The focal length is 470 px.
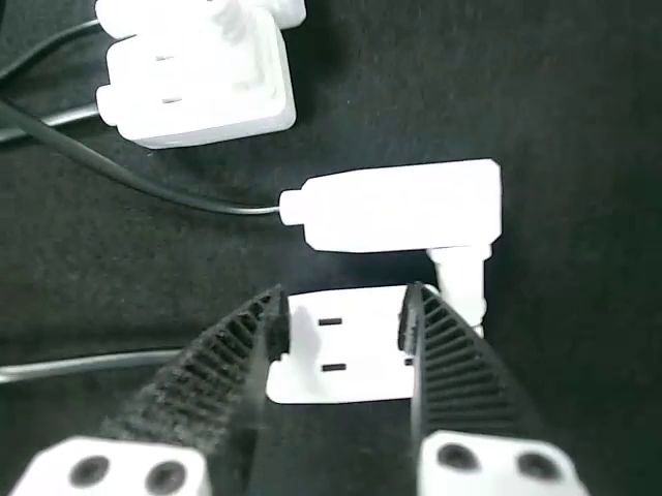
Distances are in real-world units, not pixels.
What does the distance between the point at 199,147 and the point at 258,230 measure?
0.032 m

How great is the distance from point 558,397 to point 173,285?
0.121m

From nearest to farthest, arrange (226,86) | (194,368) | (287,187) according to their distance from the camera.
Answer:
(194,368) < (226,86) < (287,187)

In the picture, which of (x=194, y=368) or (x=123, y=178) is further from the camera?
(x=123, y=178)

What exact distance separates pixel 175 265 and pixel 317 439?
70 millimetres

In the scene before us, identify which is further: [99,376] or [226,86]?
[99,376]

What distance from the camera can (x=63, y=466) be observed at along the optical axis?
0.073 m

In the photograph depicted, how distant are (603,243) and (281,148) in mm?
99

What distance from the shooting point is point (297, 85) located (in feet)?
0.469

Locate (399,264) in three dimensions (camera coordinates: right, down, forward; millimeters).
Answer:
(23, 7, 142)

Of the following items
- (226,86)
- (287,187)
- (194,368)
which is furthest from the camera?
(287,187)

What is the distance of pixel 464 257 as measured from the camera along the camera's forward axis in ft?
0.391

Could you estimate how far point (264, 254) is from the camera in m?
0.145

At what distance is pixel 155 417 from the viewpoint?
85 mm

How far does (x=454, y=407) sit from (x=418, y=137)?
8.2 centimetres

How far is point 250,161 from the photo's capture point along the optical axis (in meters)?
0.144

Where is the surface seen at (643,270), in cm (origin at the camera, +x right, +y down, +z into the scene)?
(9.3, 0.9, 13.7)

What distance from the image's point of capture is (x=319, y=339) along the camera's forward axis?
0.416 feet

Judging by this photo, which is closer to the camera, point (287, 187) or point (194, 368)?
point (194, 368)

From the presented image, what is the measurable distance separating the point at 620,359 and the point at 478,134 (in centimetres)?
7.8

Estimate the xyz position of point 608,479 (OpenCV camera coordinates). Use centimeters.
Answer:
(8.4, 7.1, 13.9)

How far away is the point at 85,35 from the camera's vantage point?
147 mm

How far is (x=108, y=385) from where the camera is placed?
0.490 feet
